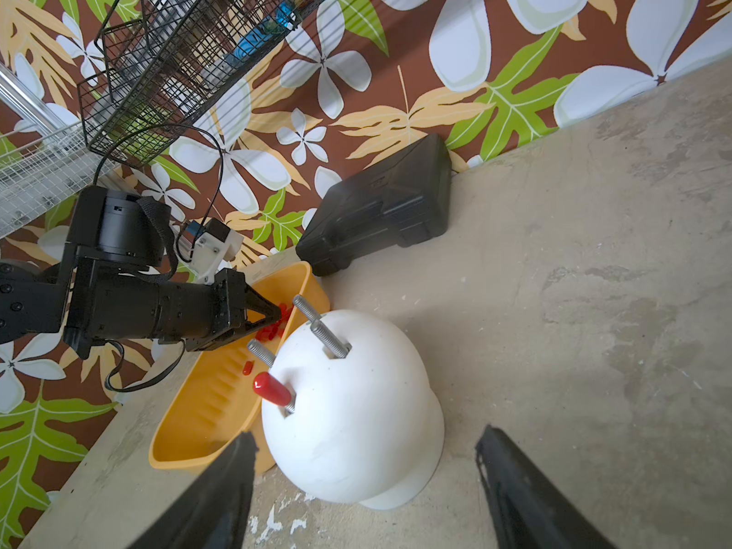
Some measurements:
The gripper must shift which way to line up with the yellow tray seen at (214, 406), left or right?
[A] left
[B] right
[A]
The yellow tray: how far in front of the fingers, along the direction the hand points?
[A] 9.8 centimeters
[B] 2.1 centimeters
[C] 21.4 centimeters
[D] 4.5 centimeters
[C]
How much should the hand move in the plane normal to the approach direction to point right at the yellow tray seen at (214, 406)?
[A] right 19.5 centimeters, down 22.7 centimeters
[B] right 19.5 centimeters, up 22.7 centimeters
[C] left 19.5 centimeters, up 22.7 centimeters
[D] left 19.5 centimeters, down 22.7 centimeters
[D]
